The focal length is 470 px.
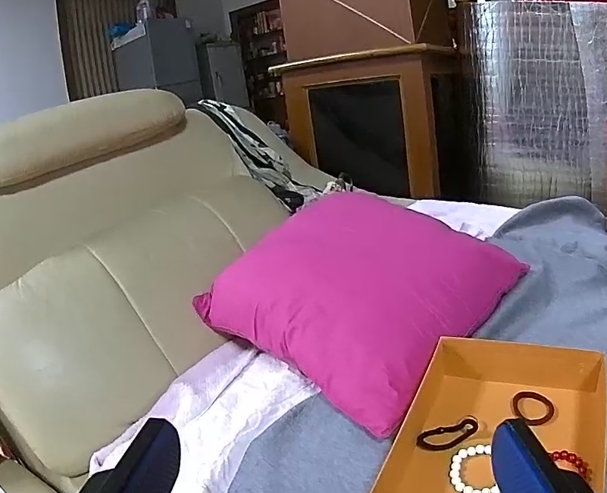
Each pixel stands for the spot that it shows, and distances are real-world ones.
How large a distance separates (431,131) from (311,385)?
762 millimetres

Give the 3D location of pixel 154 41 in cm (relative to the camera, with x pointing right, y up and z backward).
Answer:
(-143.4, 199.0, -399.3)

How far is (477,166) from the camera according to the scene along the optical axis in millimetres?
1259

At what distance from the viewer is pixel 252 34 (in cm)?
527.6

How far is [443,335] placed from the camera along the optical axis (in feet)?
1.783

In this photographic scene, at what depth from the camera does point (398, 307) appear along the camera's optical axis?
558 mm

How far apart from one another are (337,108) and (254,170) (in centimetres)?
31.6

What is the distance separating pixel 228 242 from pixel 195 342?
0.654 ft

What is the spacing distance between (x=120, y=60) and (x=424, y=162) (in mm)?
4173

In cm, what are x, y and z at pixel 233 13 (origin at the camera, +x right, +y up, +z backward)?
(-90.7, 297.5, -533.2)

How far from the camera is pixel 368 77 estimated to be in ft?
3.666

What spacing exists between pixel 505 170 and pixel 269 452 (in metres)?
1.057

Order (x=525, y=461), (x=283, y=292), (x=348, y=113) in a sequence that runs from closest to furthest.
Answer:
1. (x=525, y=461)
2. (x=283, y=292)
3. (x=348, y=113)

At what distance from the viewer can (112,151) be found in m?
0.816

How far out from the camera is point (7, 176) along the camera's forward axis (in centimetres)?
64.4

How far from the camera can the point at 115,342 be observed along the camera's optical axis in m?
0.609

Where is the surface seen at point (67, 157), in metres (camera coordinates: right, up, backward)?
(-0.410, 0.165, -0.729)

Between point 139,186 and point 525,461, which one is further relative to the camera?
point 139,186

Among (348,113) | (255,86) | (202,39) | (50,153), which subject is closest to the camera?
(50,153)

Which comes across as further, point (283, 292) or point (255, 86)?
point (255, 86)

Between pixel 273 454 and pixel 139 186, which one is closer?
pixel 273 454

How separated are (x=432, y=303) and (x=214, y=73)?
4846 millimetres

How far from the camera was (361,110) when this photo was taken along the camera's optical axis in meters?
1.173
